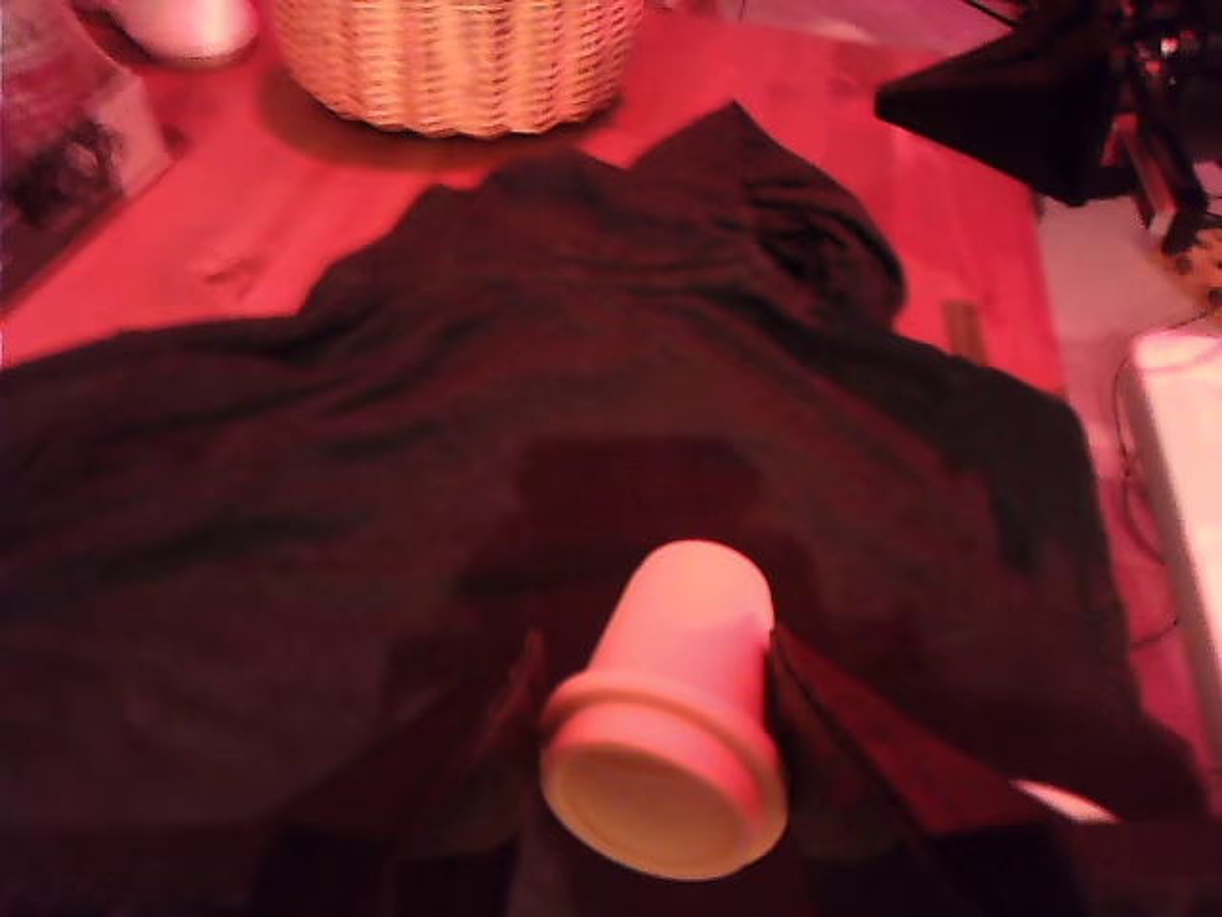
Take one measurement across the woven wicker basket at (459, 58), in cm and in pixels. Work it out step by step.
True span ≈ 19.7 cm
Edge pixels: (289, 69), (621, 69)
Span in pixels = 621 - 289 = 332 px
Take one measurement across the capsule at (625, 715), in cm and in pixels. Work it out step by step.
True span ≈ 2.9 cm
Edge pixels: (544, 722), (762, 705)
Span in pixels = √((762 - 544)² + (722 - 705)²) = 219 px
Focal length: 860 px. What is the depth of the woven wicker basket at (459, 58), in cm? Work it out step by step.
Distance = focal length · true span / span in pixels = 860 · 19.7 / 332 = 51.0 cm
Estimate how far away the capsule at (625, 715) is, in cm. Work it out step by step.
Distance = focal length · true span / span in pixels = 860 · 2.9 / 219 = 11.4 cm
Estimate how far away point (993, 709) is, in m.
0.308
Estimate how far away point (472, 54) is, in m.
0.474
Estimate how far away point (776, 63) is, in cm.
62.5
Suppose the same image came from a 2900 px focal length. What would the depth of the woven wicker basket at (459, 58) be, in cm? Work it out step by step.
Distance = focal length · true span / span in pixels = 2900 · 19.7 / 332 = 172.1 cm
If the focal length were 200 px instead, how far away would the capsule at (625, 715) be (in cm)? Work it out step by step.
Distance = focal length · true span / span in pixels = 200 · 2.9 / 219 = 2.6 cm
